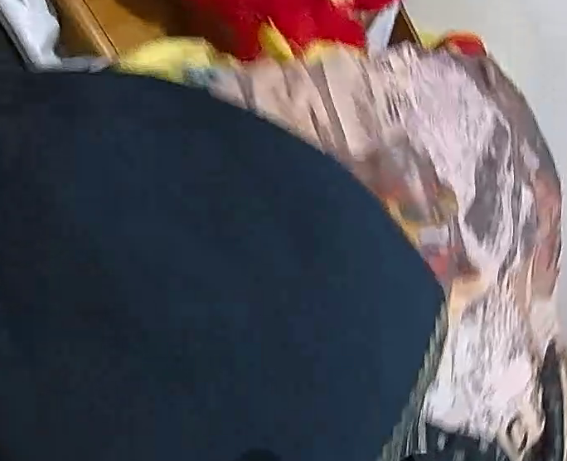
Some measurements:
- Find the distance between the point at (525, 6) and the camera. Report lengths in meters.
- 1.22 m
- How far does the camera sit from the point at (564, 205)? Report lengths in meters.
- 1.44 m
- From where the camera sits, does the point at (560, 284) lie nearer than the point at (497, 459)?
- No
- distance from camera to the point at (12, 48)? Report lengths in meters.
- 0.22 m
